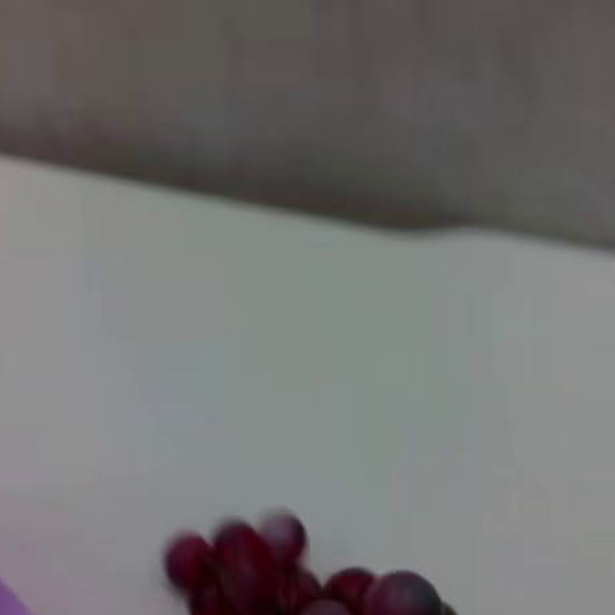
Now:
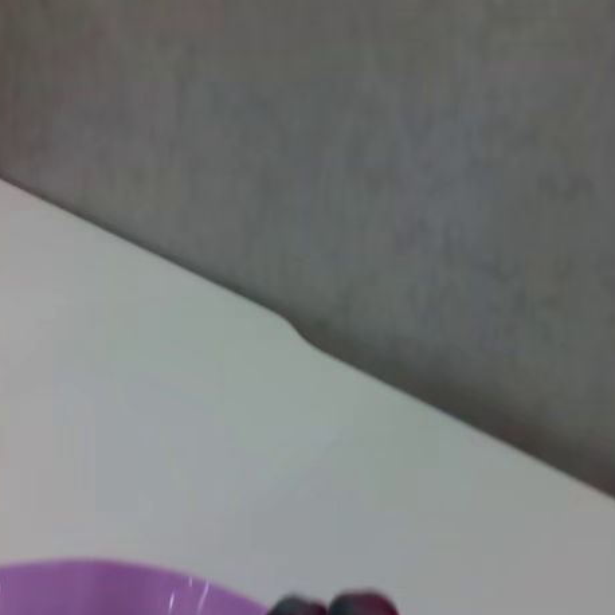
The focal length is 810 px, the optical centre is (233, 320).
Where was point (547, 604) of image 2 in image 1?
[189, 341]
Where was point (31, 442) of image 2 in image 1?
out of view
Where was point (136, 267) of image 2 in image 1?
out of view
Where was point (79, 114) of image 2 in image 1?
out of view
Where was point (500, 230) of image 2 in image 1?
out of view
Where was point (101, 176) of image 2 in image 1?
out of view
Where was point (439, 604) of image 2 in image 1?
[77, 377]
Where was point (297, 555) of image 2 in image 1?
out of view
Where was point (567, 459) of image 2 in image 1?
[227, 196]
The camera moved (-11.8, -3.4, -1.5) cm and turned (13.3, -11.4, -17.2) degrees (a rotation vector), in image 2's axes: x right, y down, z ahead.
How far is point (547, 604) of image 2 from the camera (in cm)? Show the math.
Same point in image 1: (189, 341)
Lens distortion: small
Without the rotation = (189, 341) rotated by (-13.3, 11.4, 17.2) degrees = (317, 542)
Shift in x = 317 − 547 = -230 px
Pixels from centre = 317 − 233 = 84 px
Depth = (focal length × move right − pixels from centre × move ahead) ÷ shift = (810 × (-11.8) − 84 × (-1.5)) ÷ (-230) = (-9558 − (-126)) ÷ (-230) = -9432 ÷ (-230) = 41.0 cm
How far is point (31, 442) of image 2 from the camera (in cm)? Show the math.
Same point in image 1: out of view, so can't triangulate
Estimated depth ≈ 44.8 cm
